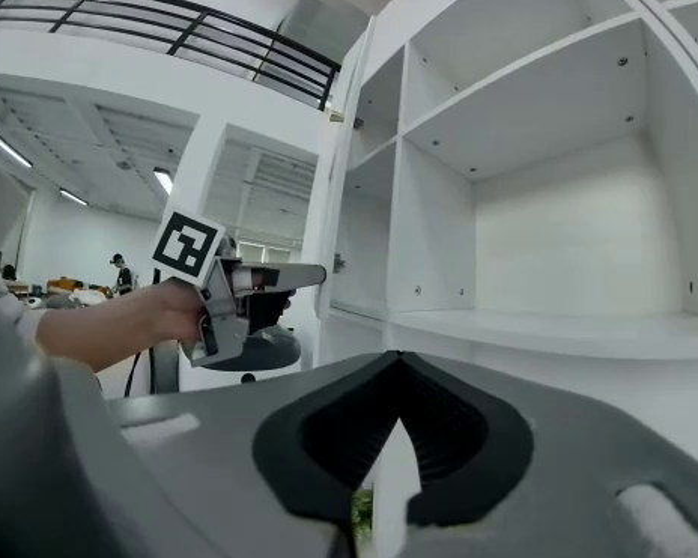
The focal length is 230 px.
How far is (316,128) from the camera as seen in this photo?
5.441ft

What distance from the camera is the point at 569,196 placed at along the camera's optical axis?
263mm

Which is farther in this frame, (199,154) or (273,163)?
(273,163)

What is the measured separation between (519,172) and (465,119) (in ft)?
0.628

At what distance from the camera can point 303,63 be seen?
65.60 inches

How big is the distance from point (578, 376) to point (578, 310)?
11.4 centimetres

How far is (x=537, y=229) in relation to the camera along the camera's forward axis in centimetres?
32.2

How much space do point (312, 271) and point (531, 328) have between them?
0.255 m

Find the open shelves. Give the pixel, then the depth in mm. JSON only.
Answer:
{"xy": [564, 226], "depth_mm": 276}

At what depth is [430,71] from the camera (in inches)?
15.20

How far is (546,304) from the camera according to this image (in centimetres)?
30.7

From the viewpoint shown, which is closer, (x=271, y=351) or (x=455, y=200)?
(x=455, y=200)

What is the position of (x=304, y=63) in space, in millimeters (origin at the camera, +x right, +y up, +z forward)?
(-545, 2028, 1667)

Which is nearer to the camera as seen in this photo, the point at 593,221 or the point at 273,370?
the point at 593,221

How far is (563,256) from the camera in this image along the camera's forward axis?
28.1 cm

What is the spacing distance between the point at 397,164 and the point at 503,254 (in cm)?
27.8

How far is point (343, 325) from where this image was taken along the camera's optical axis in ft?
1.963

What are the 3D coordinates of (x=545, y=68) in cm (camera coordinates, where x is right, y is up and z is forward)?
(22.0, 24.7, 13.4)
